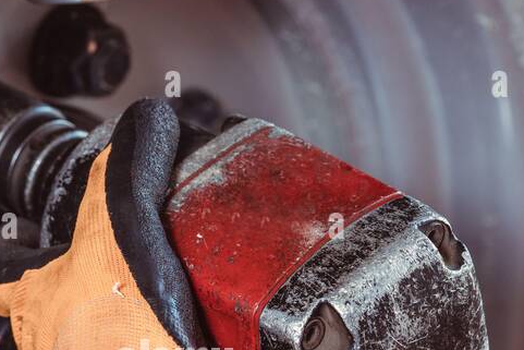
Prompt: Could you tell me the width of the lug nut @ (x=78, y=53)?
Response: 0.046 m.

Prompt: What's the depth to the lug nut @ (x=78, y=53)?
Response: 1.045 m.

